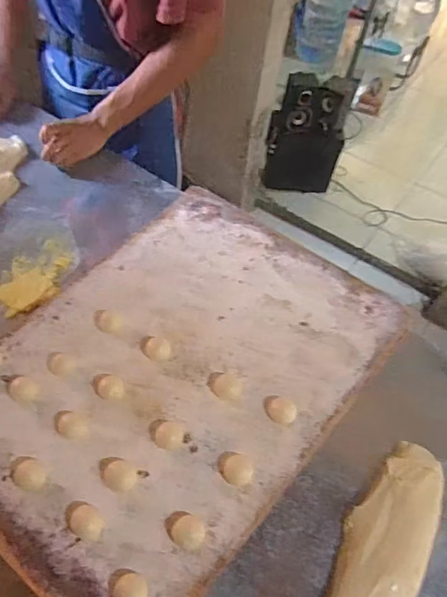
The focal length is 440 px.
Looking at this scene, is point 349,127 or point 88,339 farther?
point 349,127

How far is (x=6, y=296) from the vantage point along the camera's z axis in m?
0.701

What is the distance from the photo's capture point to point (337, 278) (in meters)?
0.729

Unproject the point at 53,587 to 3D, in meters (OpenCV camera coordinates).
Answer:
(-0.183, 0.309, 0.405)

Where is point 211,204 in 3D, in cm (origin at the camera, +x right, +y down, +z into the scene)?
(-2.8, -15.0, 82.1)

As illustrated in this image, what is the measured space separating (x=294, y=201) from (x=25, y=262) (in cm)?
187.8

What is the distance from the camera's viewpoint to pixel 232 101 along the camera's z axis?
6.288 feet

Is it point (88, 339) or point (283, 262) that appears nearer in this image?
point (88, 339)

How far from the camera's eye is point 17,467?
48.1 centimetres

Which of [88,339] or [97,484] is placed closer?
[97,484]

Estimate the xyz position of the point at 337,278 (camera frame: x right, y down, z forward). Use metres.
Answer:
(0.171, -0.020, 0.730)

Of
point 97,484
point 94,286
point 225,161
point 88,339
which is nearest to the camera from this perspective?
point 97,484

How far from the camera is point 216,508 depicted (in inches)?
18.92

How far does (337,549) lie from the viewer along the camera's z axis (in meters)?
0.506

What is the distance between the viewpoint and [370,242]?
2232 mm

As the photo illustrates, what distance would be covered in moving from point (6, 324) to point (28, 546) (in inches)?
14.17

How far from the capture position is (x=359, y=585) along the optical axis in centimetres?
46.7

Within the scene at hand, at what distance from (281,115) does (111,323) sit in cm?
175.0

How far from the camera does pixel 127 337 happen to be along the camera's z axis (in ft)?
2.042

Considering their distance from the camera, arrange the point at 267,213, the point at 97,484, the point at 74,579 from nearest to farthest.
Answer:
the point at 74,579, the point at 97,484, the point at 267,213

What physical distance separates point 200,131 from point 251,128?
206mm

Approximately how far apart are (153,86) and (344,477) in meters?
0.763

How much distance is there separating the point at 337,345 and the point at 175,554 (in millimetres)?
366
